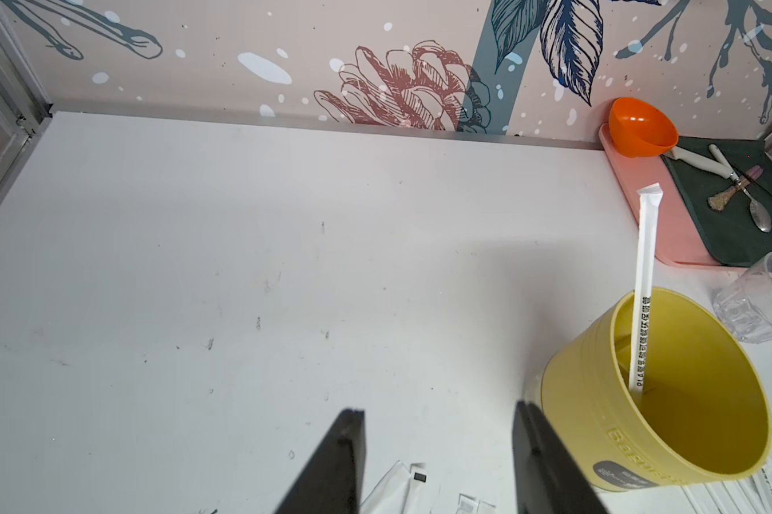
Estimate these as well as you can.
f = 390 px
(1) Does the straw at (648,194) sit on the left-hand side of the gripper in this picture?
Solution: no
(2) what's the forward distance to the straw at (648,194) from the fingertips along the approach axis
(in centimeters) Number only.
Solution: 16.4
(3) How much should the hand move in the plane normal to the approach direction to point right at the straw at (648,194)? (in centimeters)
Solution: right: 13.5, then down: 2.1
